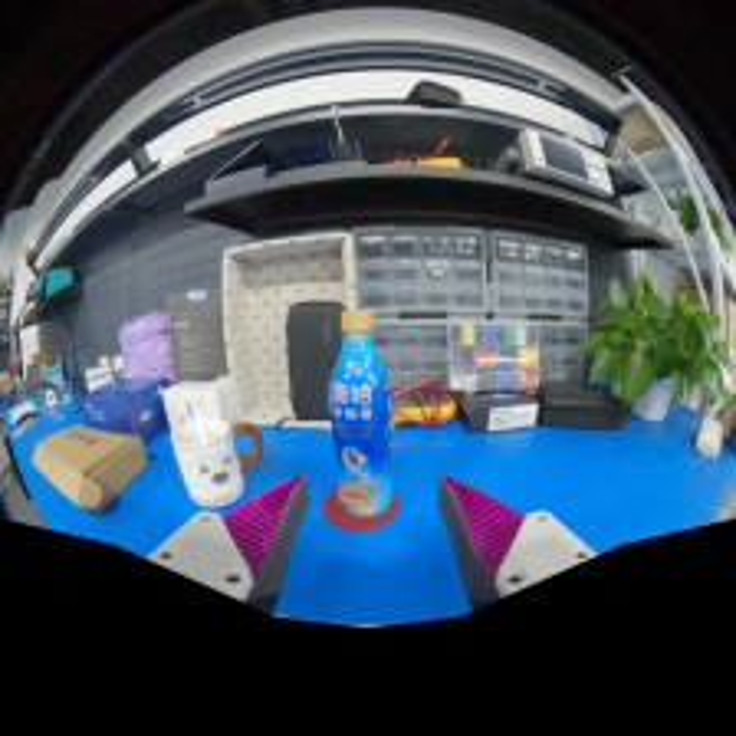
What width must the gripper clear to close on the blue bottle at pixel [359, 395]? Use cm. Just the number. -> 5.4
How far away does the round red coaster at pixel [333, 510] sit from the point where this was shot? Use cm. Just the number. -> 29.9
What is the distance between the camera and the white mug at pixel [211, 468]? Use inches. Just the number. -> 10.8
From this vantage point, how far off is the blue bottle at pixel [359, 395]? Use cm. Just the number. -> 24.6
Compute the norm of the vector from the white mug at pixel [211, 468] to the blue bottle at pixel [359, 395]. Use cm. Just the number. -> 19.3
